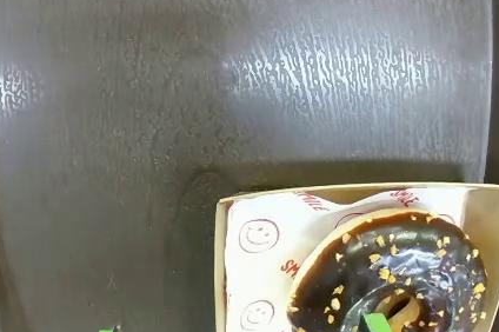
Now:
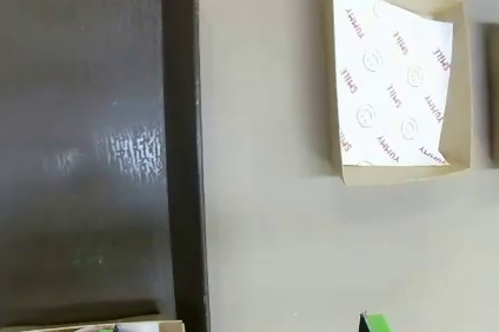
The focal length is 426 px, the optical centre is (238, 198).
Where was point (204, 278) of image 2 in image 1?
out of view
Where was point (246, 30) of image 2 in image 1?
out of view
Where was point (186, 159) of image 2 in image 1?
out of view
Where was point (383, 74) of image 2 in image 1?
out of view
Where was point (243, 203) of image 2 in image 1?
out of view
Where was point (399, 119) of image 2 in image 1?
out of view
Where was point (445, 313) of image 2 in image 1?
out of view
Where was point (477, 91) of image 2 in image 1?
out of view
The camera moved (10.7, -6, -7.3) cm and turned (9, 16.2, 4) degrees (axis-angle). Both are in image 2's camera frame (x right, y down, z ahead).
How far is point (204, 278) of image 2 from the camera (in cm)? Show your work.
Same point in image 1: out of view, so can't triangulate
Estimated depth ≈ 26.4 cm
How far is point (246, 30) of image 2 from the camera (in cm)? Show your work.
Same point in image 1: out of view, so can't triangulate
Estimated depth ≈ 27.4 cm
